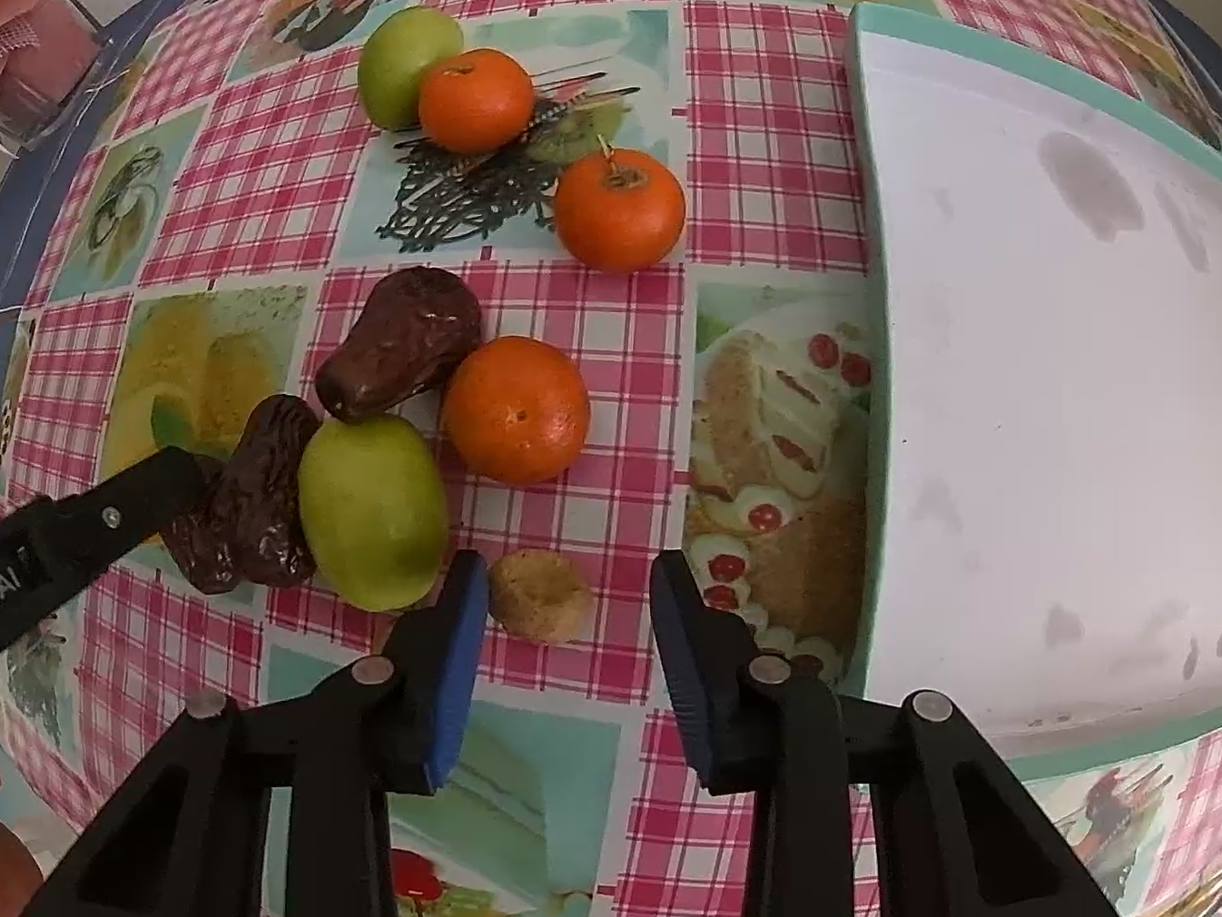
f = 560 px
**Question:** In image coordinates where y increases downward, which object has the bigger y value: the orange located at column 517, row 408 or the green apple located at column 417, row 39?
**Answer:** The orange.

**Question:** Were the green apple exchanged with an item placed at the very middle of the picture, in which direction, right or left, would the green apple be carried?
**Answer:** Right.

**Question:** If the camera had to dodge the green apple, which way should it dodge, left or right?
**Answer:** Right.

